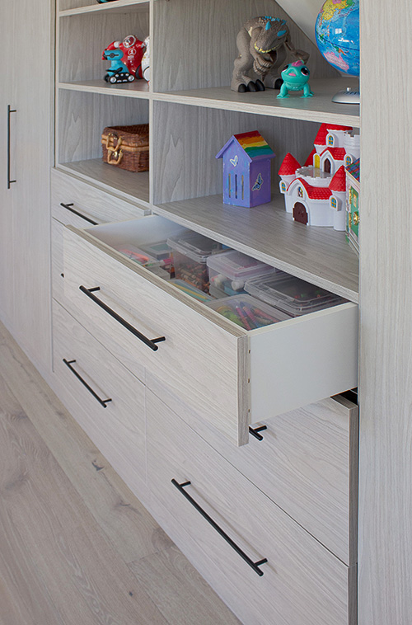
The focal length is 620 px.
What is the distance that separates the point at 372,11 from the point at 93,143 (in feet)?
5.00

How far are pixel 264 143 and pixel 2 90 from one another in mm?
1490

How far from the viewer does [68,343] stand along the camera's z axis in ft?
7.24

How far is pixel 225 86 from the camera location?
5.16ft

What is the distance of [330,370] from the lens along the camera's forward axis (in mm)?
986

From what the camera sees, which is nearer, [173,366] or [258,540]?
[173,366]

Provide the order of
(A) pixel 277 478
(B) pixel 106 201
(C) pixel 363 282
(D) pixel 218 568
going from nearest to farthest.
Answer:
(C) pixel 363 282
(A) pixel 277 478
(D) pixel 218 568
(B) pixel 106 201

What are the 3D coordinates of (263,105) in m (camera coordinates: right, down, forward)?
(0.10, -0.38, 1.14)

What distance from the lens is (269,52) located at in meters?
1.44

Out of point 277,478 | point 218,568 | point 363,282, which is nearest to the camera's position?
point 363,282

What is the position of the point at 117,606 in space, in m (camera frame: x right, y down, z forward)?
(-0.21, 0.70, 1.49)

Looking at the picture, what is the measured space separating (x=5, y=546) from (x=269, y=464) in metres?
0.87

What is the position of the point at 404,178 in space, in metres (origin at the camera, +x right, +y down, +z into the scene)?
(0.28, -0.19, 0.88)

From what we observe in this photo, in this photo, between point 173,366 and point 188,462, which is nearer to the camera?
point 173,366

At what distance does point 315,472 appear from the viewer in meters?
1.11

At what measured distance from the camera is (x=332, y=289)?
1.04 m

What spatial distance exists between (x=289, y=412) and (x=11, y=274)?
196cm

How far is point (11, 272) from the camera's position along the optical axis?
2.77m

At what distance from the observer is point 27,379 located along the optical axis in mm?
2584

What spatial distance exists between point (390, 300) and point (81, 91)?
1615 mm

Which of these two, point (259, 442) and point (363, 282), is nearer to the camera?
point (363, 282)

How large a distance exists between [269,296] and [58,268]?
4.17 feet

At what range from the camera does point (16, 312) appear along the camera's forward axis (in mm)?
2803
